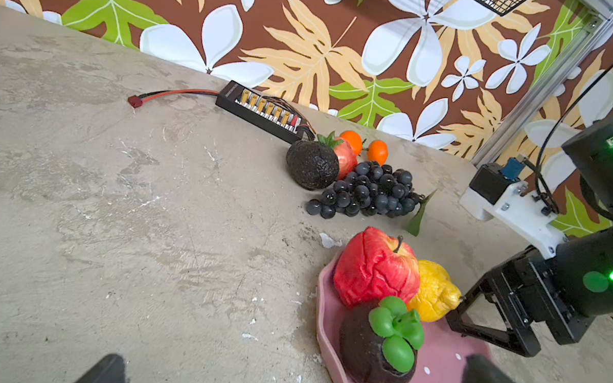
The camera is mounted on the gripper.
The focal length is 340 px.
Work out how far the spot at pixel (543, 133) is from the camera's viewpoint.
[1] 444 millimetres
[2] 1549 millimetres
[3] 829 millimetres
3
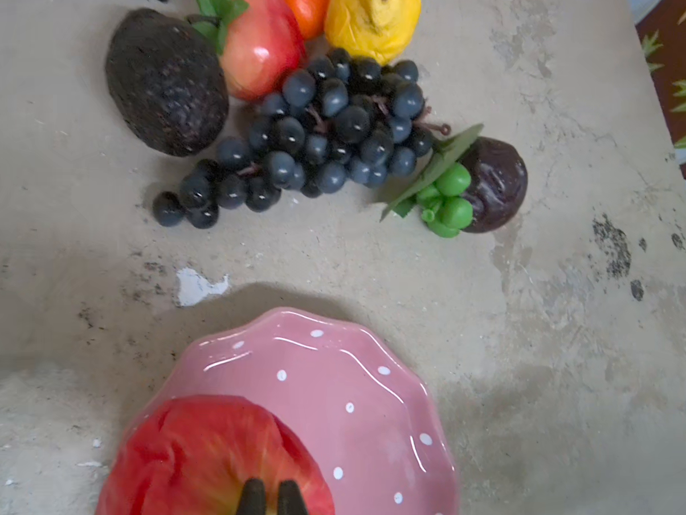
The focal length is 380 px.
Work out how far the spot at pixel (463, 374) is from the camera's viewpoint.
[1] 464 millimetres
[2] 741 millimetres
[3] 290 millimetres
3
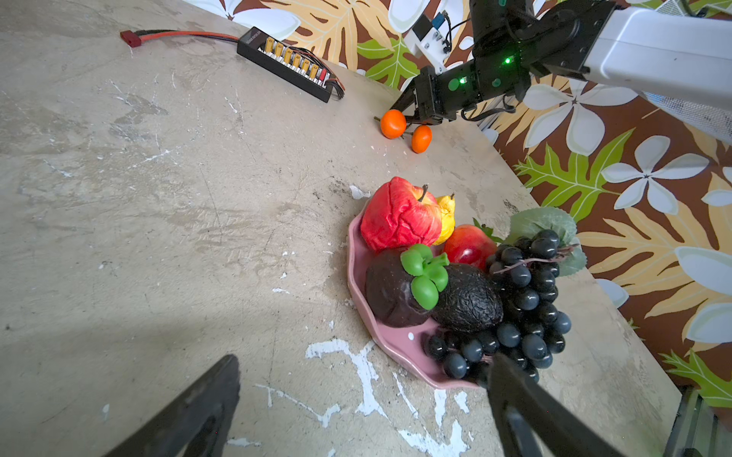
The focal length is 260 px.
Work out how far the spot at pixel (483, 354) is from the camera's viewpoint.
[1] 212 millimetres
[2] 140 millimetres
1
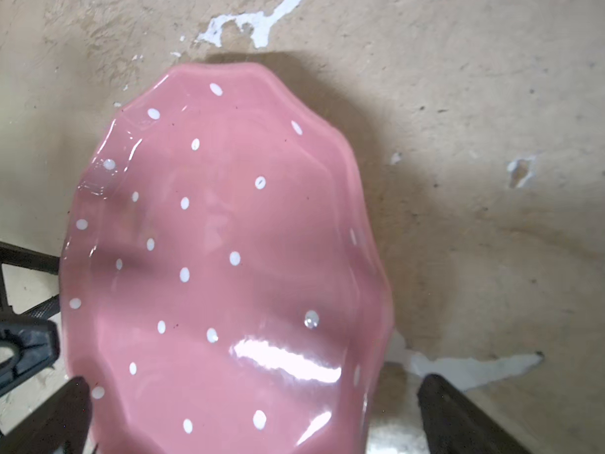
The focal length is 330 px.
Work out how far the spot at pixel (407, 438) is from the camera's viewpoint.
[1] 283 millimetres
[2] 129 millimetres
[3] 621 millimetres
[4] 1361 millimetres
2
